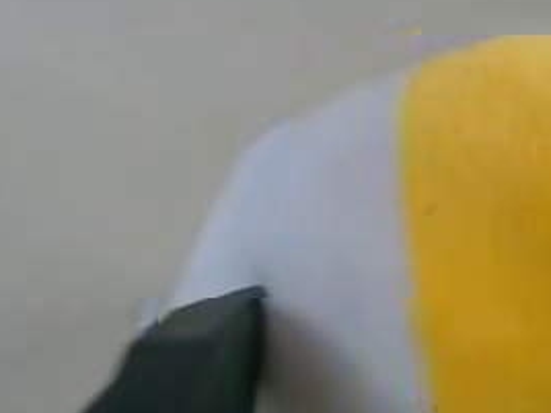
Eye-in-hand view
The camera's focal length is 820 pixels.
more remote of the spot at pixel [502, 60] and the spot at pixel [173, 381]:
spot at pixel [502, 60]
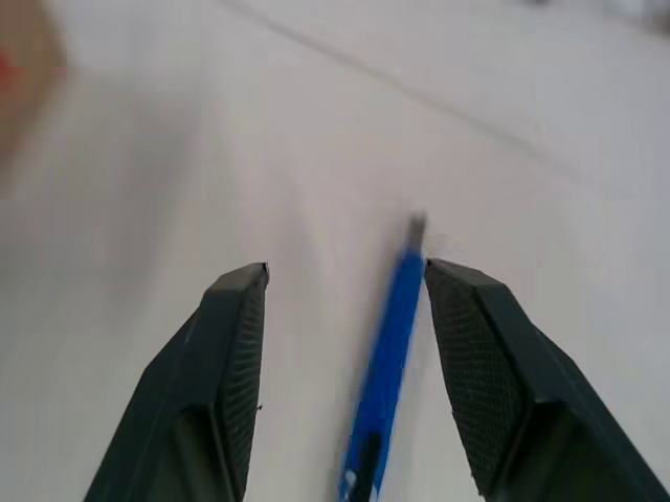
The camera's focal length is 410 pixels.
more remote of the blue cutter at [386, 349] and the spot at pixel [493, 280]:
blue cutter at [386, 349]
